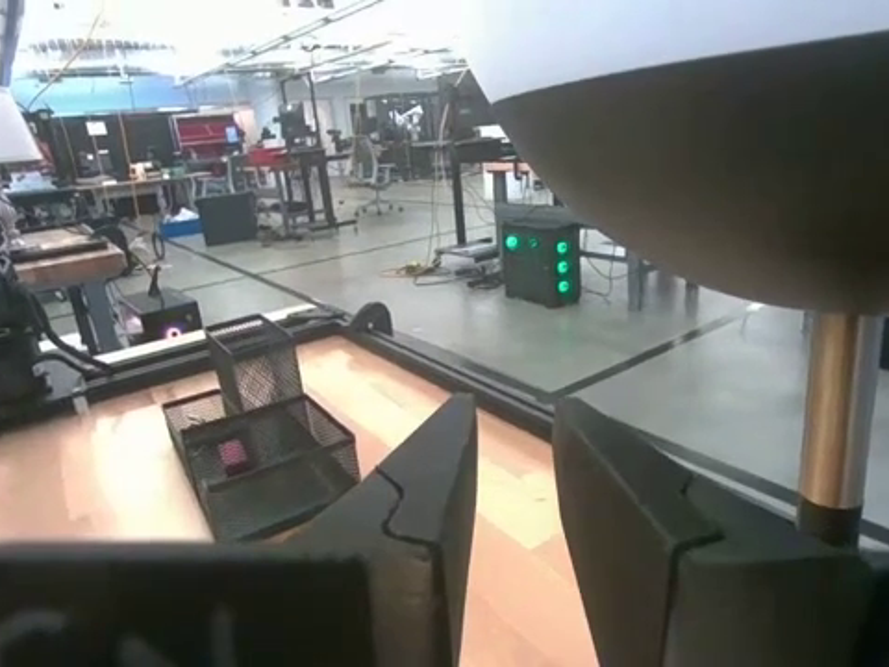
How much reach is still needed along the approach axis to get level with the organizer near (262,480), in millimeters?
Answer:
269 mm
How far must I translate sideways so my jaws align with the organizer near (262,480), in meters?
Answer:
0.152 m to the left
